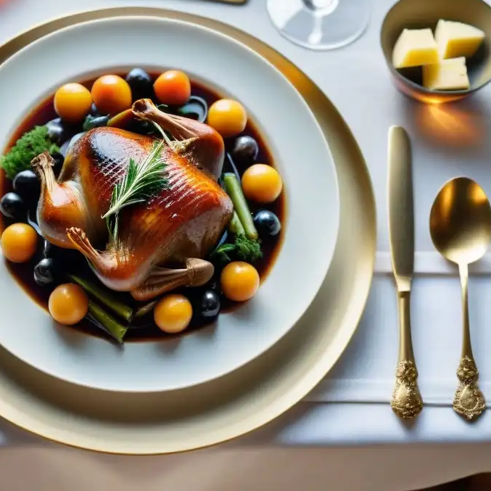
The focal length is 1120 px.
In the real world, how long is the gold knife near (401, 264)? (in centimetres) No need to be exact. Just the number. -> 21
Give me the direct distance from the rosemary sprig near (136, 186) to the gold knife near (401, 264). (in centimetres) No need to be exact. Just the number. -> 20
